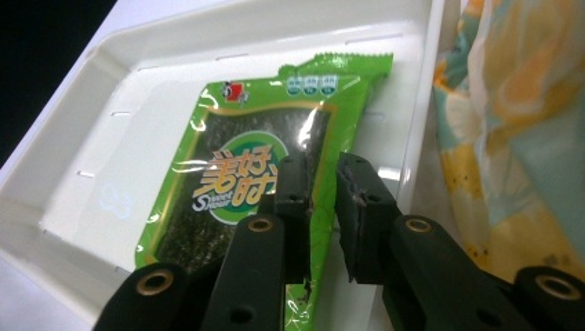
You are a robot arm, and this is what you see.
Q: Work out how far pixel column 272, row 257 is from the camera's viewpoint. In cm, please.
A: 6.1 cm or so.
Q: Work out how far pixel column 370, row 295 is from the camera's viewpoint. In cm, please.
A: 12.1 cm or so.
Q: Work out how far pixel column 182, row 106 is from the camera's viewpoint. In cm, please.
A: 24.5 cm or so.
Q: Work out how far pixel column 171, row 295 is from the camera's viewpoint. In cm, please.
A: 5.3 cm or so.
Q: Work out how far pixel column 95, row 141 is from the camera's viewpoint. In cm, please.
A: 28.5 cm or so.
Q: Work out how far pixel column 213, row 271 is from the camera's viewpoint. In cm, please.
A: 6.4 cm or so.
